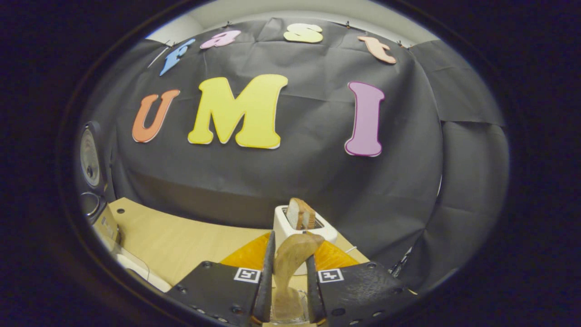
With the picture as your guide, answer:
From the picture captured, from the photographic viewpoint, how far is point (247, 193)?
1.597 ft

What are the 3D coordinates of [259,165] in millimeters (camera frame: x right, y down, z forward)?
(-93, -43, 474)

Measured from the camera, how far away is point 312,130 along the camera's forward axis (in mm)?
460

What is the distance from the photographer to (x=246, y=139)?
460 millimetres

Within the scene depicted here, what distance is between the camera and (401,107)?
432 mm

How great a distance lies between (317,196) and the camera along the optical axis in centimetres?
51.0

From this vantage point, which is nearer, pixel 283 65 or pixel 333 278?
pixel 333 278

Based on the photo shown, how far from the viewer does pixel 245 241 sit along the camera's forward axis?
0.44 metres

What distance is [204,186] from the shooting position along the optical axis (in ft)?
1.56

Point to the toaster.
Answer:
(303,227)

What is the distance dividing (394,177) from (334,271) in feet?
1.92

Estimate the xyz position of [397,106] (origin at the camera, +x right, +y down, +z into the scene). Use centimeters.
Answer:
(45.0, -33.2, 43.3)

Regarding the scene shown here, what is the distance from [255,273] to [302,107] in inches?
19.91

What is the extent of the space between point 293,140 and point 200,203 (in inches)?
16.98

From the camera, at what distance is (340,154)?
0.48 m

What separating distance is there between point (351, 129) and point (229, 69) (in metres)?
0.55

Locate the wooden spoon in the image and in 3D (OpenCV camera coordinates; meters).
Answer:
[289,268], at (0.001, 0.083, 0.099)

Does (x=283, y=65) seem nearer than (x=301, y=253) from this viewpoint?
No

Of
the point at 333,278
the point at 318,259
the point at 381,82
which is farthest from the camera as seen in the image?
the point at 381,82
